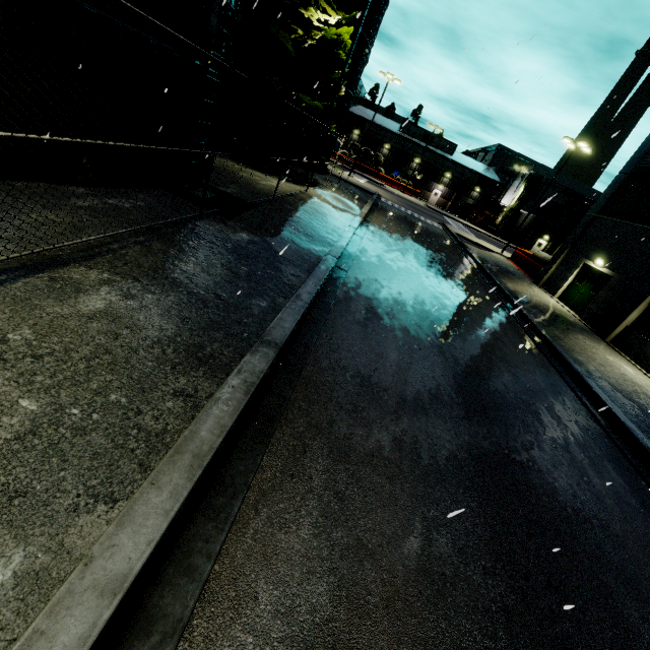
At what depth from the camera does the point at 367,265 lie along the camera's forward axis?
10508 millimetres

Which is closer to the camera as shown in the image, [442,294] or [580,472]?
[580,472]

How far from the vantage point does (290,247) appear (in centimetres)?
937

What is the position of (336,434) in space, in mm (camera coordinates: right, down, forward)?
(142, 1328, 3953)

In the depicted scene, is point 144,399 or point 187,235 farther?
point 187,235

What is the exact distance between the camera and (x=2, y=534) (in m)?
2.22

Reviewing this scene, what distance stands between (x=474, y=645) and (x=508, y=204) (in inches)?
2507

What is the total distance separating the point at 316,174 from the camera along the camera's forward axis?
84.4ft

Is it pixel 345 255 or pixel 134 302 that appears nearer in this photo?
pixel 134 302

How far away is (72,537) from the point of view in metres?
2.36

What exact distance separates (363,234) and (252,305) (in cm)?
920

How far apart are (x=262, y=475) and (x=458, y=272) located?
14.9m

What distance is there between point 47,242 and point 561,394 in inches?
411

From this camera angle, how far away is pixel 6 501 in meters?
2.36

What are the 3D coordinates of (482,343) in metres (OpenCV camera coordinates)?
(4.22, 0.50, 8.69)

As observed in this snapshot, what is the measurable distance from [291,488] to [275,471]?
0.73 feet

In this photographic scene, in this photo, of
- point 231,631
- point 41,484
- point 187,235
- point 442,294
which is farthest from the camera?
point 442,294

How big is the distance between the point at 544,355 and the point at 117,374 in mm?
10994

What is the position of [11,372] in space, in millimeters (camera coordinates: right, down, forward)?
(-2862, 431, 2969)

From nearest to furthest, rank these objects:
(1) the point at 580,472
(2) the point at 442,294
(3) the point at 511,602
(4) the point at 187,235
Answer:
(3) the point at 511,602 → (1) the point at 580,472 → (4) the point at 187,235 → (2) the point at 442,294

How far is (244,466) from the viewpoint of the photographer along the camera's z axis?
10.0 feet

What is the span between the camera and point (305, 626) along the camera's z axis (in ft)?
7.61

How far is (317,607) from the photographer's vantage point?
7.99ft
